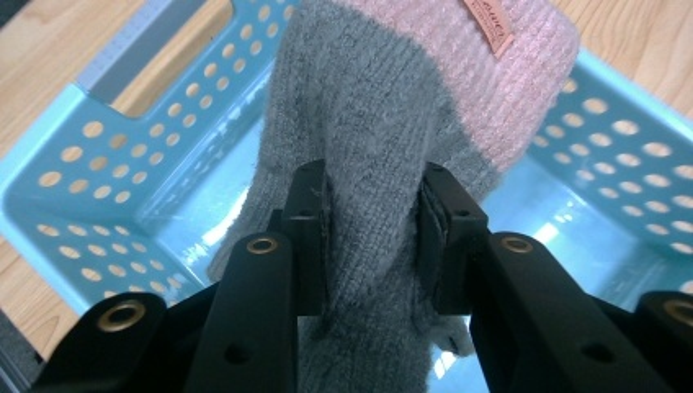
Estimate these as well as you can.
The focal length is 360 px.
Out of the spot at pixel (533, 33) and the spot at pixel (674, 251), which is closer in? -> The spot at pixel (533, 33).
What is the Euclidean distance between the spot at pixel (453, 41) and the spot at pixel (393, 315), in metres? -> Roughly 0.088 metres.
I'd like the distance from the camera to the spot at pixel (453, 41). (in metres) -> Roughly 0.115 metres.
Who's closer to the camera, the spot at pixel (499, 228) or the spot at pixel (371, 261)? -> The spot at pixel (371, 261).
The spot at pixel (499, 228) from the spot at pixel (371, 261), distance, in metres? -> Roughly 0.153 metres.
